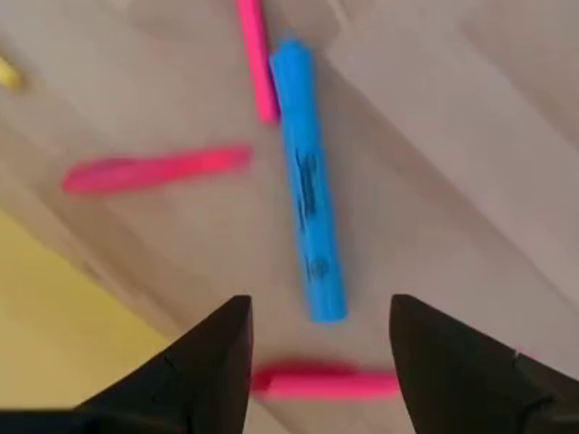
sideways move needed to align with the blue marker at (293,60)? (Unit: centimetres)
0.6 centimeters to the left.

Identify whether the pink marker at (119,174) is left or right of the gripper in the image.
Left.

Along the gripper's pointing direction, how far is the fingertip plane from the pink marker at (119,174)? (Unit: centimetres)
11.6 centimeters.

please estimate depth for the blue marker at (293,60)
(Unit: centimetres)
19.1 centimeters.

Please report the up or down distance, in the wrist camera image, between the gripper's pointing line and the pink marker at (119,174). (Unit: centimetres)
0.9 centimeters up.

